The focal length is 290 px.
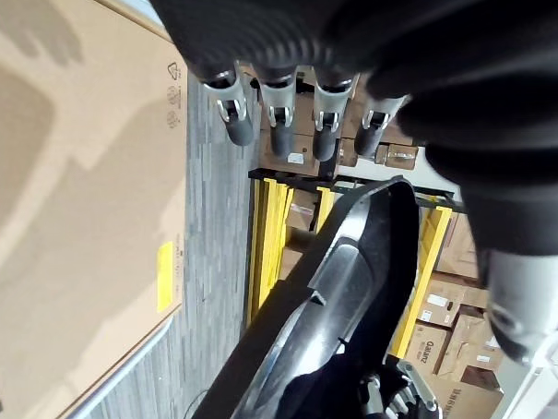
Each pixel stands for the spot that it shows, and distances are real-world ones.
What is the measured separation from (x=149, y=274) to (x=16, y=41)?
0.918 feet

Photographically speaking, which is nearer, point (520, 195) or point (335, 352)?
point (520, 195)

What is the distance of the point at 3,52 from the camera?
0.201 meters

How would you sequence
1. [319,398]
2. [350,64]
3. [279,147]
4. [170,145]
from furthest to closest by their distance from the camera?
[170,145]
[319,398]
[279,147]
[350,64]

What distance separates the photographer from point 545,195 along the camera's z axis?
6.4cm

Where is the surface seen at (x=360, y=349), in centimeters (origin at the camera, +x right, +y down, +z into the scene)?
(7.6, 13.0, 25.8)

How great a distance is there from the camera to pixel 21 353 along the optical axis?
244mm

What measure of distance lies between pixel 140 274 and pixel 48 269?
13.1 cm

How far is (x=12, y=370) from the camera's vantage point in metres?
0.238

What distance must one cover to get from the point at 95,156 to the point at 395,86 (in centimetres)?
29.6

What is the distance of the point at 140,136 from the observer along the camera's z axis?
1.095 feet

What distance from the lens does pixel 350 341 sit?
25.0 cm

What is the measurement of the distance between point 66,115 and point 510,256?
309mm

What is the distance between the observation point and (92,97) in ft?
0.888

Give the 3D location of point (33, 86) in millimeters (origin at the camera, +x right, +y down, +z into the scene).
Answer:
(-178, -89, 223)

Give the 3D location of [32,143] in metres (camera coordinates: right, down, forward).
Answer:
(-0.184, -0.049, 0.228)

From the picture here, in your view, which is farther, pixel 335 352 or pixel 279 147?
pixel 335 352

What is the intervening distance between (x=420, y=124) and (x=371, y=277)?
0.205 meters

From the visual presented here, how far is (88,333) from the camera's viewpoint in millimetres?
311

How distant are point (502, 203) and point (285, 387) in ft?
0.613

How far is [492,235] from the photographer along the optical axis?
0.269 ft

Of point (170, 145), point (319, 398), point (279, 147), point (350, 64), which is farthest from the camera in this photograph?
point (170, 145)

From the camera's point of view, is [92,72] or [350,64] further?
[92,72]
